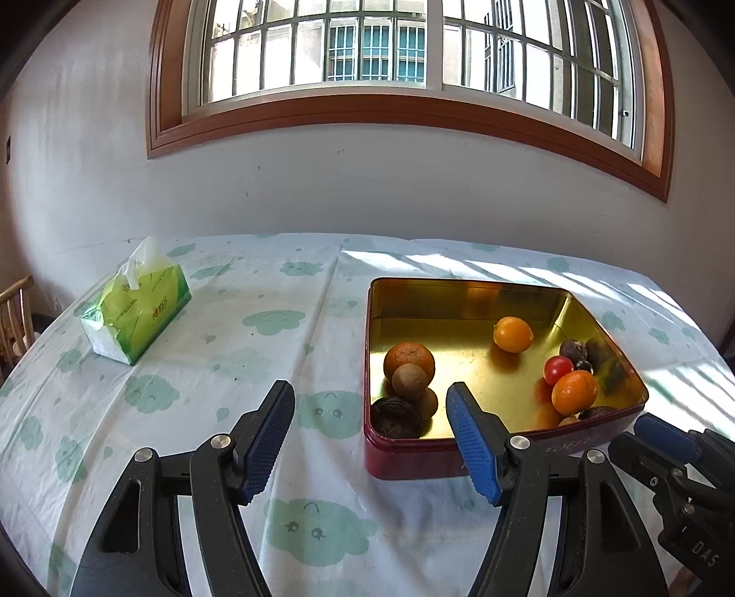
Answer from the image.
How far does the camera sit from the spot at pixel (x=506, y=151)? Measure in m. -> 0.493 metres.
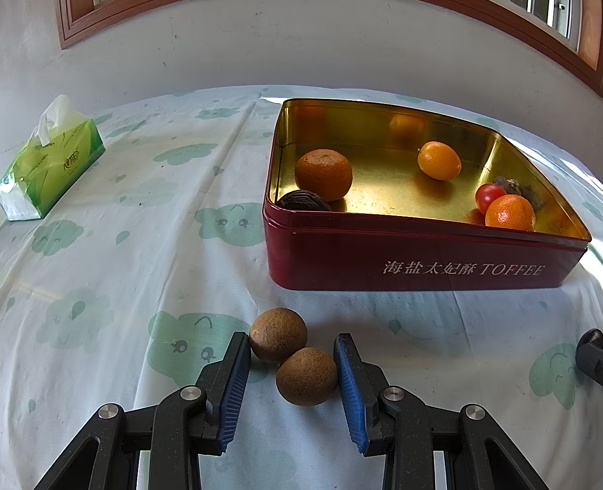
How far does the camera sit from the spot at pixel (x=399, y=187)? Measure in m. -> 0.222 metres.
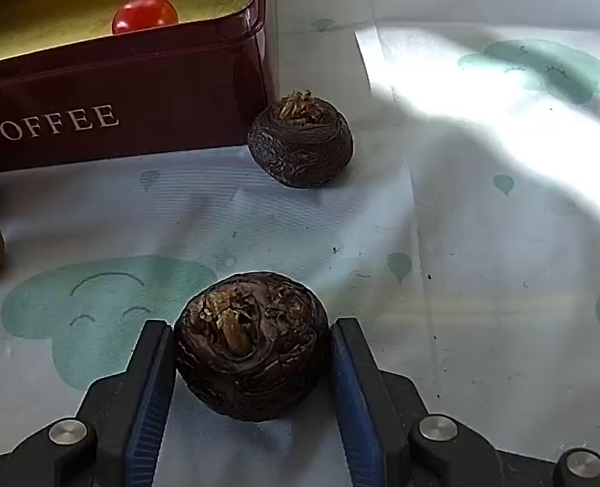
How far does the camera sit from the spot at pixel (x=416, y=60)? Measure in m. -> 0.202 metres.
